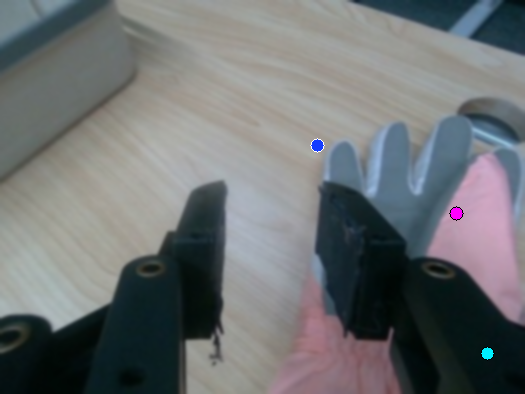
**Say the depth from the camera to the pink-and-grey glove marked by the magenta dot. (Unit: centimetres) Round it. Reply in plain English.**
I'd estimate 18 cm.

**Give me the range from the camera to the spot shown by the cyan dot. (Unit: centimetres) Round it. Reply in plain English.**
5 cm or so.

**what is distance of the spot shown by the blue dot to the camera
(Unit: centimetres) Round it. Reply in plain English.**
Around 27 cm.

